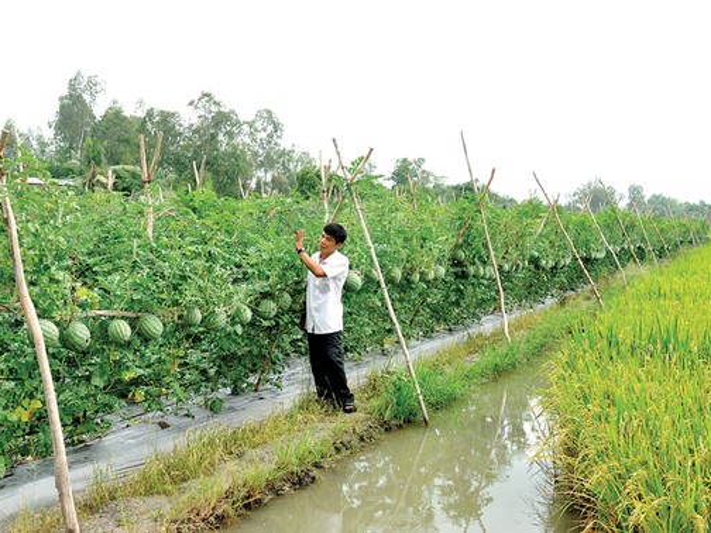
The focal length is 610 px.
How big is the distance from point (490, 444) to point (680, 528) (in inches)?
98.0

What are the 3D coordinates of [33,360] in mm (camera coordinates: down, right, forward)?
(535, -1838, 3430)

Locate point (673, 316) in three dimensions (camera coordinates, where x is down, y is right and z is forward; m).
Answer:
(0.50, 3.19, 6.11)

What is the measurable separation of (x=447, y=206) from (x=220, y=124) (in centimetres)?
3411

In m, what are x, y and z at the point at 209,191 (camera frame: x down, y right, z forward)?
(-0.62, -1.20, 4.97)

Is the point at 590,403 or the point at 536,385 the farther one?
the point at 536,385

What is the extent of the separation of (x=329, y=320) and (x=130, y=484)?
6.79 feet

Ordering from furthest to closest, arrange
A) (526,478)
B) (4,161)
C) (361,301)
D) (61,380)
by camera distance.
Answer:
(361,301) → (526,478) → (61,380) → (4,161)

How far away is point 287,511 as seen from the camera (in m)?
3.99

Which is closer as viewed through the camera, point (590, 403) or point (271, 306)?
point (590, 403)

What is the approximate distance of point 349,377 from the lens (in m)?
6.83

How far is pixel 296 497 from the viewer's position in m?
4.19

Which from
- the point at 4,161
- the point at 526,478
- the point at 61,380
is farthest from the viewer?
the point at 526,478

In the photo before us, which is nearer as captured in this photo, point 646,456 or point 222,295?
point 646,456

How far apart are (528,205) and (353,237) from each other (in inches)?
182

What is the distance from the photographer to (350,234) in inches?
262

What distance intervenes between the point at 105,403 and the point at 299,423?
162 cm

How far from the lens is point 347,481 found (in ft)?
14.7

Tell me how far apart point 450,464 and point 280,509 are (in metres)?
1.56

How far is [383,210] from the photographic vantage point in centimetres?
734

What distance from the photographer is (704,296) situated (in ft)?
27.0

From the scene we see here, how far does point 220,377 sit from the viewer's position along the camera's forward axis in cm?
533

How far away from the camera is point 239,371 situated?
535 centimetres
